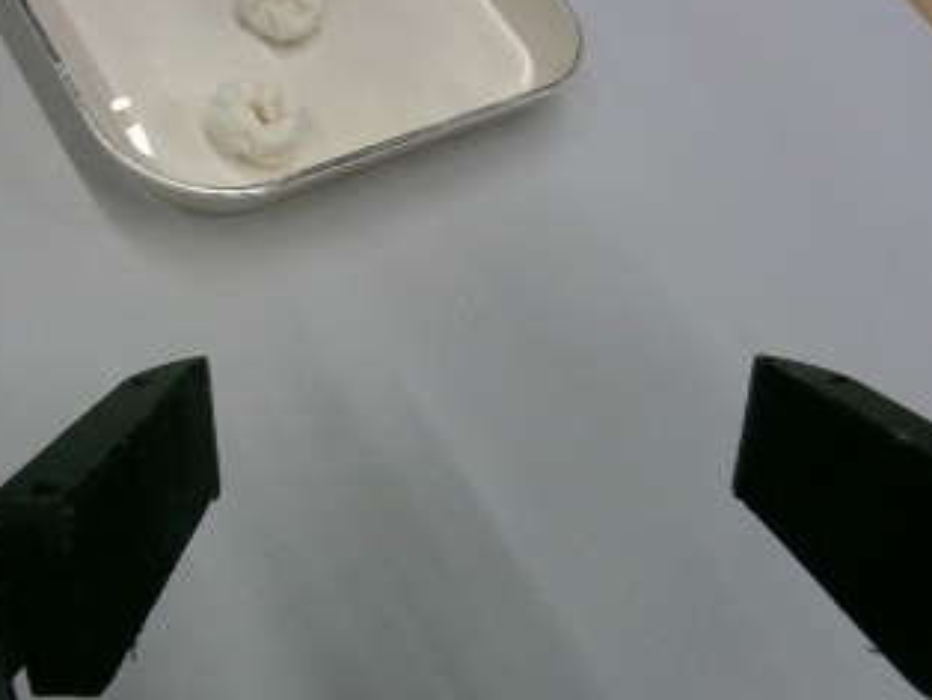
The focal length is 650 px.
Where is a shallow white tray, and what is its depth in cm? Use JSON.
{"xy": [425, 60], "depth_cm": 20.1}
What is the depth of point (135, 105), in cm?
16.5
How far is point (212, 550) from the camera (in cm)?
13.1
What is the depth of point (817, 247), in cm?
22.6
